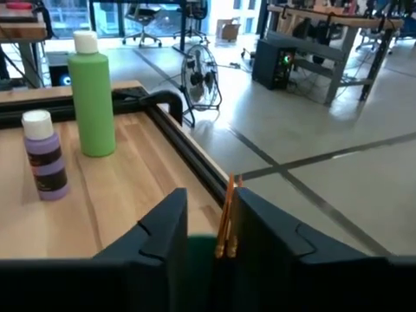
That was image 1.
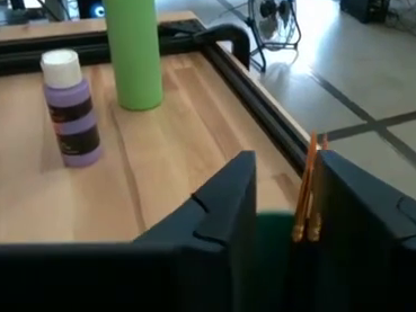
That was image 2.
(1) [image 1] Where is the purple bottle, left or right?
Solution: Left
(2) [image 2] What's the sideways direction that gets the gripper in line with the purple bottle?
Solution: Left
